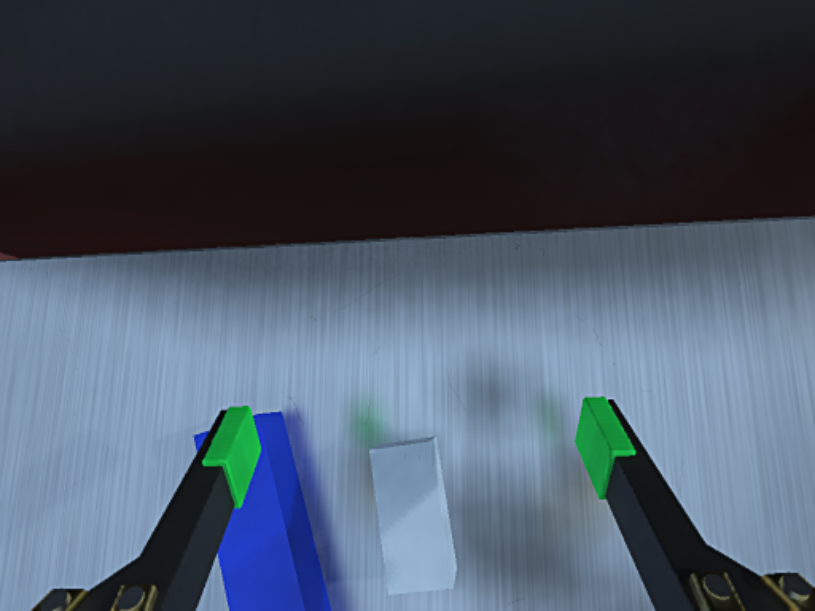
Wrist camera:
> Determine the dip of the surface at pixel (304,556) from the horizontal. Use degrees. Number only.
90
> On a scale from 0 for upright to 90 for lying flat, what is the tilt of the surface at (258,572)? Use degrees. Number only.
90
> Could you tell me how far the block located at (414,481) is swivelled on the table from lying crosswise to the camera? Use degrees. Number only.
81
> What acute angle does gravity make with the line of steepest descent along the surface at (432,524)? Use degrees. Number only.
90
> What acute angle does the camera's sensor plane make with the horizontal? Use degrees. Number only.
14
